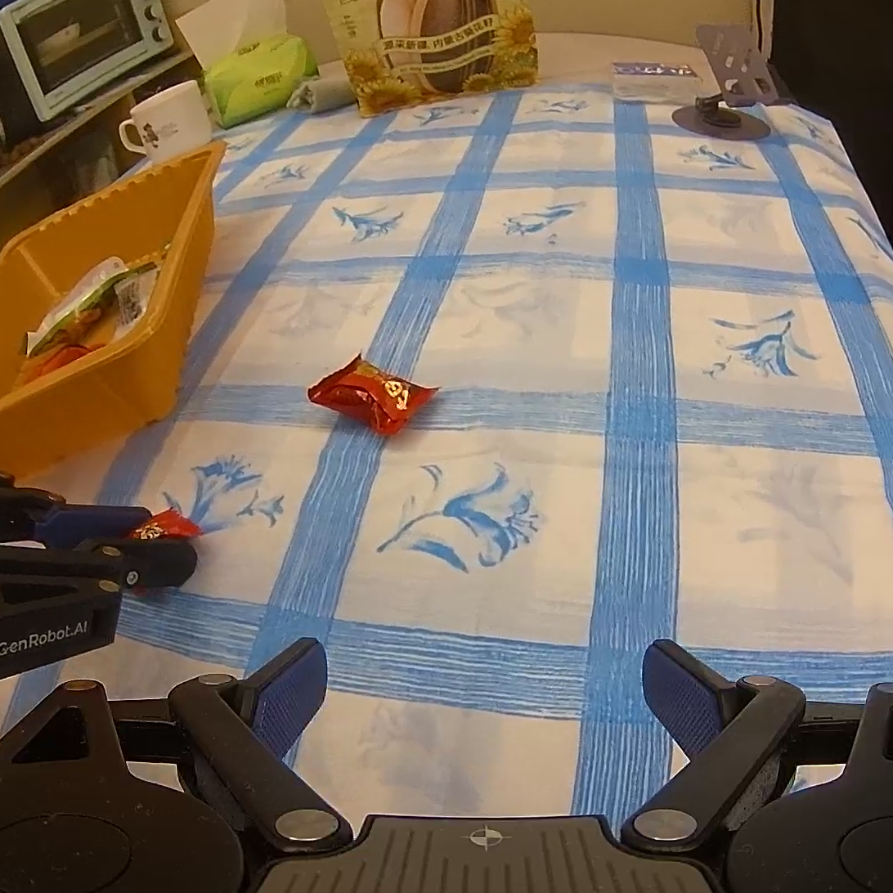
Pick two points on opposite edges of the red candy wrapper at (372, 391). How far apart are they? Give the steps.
Actual size ≈ 2.3 cm
Endpoints: (360, 421), (381, 370)
Size in pixels = √((381 - 360)² + (421 - 370)²) = 55 px
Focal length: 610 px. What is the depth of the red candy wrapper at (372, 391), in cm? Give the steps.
Depth = focal length · actual size / size in pixels = 610 · 2.3 / 55 = 25.5 cm
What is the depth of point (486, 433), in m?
0.249
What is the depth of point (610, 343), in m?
0.272
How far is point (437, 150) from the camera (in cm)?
43.4
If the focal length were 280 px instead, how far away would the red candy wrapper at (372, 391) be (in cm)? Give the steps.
Depth = focal length · actual size / size in pixels = 280 · 2.3 / 55 = 11.7 cm
